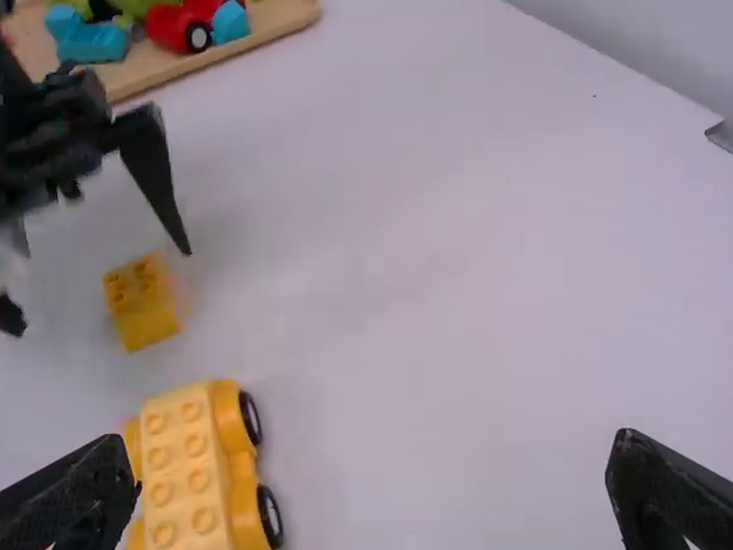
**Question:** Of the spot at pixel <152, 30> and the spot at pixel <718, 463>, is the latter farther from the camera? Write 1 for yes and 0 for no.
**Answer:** 0

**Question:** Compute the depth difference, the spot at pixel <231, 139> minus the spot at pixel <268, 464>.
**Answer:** 15.7 centimetres

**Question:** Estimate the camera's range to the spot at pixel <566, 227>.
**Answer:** 31.5 centimetres

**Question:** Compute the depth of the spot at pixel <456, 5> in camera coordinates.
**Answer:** 50.1 centimetres

